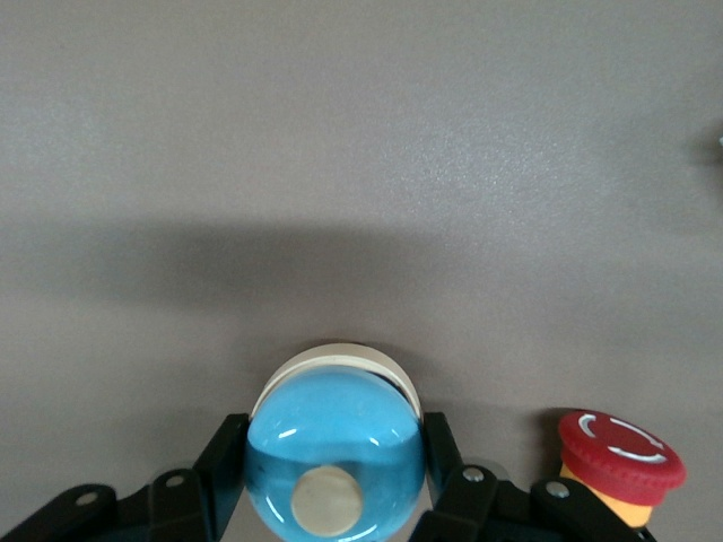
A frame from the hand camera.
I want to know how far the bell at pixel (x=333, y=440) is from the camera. 11.9 cm.
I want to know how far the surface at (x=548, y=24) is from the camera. 14.8 cm.
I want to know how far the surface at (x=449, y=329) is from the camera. 16.1 cm.
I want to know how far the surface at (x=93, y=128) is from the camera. 15.6 cm.
